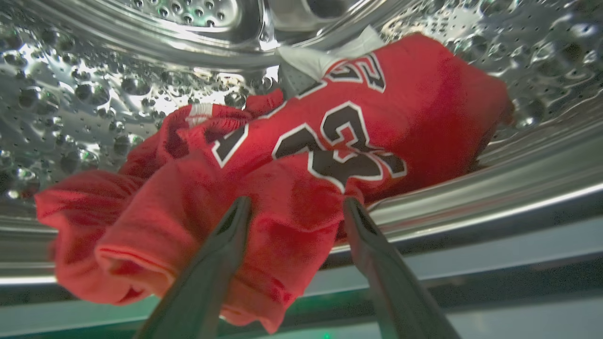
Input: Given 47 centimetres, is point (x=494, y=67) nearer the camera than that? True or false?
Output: True.
